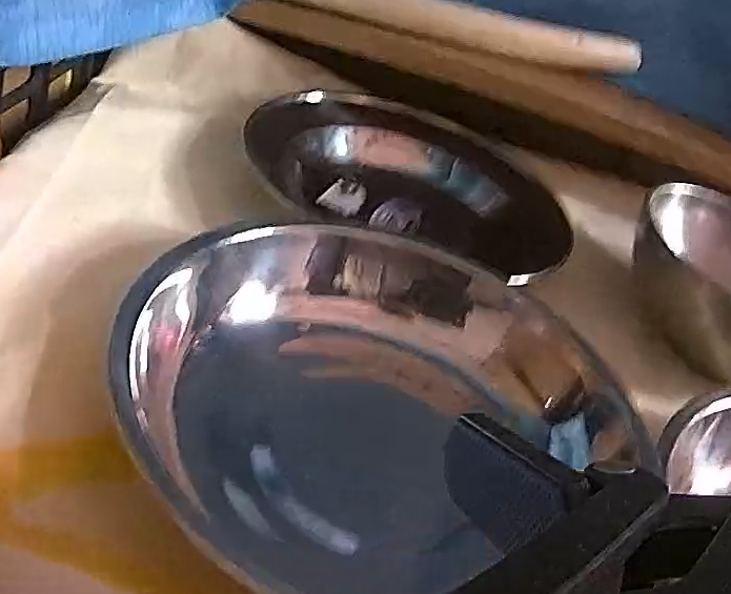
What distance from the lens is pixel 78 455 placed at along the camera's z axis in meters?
0.200

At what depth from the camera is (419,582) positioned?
20.5cm

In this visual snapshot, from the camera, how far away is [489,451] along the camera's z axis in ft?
0.420

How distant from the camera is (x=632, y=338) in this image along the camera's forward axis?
1.133ft

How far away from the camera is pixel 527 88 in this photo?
38.6cm

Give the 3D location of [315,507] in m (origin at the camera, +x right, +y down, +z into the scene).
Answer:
(-0.013, 0.059, 0.218)

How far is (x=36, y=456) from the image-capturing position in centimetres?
19.4

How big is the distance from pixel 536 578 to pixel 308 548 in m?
0.138

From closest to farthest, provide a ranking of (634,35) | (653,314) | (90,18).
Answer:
1. (90,18)
2. (653,314)
3. (634,35)

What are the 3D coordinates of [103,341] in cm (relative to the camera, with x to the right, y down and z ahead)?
(-8.1, 1.4, 23.8)

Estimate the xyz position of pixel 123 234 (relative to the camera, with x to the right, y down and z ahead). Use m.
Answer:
(-0.089, -0.023, 0.283)

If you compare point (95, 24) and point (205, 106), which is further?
point (205, 106)

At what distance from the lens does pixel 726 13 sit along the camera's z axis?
1.368 ft

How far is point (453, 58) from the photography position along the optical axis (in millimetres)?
383

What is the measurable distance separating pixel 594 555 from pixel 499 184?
0.325 m

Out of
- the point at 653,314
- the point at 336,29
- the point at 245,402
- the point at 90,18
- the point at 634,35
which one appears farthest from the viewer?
the point at 634,35

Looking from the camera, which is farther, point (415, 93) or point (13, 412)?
point (415, 93)

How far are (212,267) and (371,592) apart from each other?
0.386 ft

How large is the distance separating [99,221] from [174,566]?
14.4 centimetres

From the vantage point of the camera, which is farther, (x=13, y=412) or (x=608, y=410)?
(x=608, y=410)

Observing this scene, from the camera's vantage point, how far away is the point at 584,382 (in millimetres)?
256

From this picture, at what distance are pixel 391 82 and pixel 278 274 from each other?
18.6cm

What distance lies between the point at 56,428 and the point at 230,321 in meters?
0.075
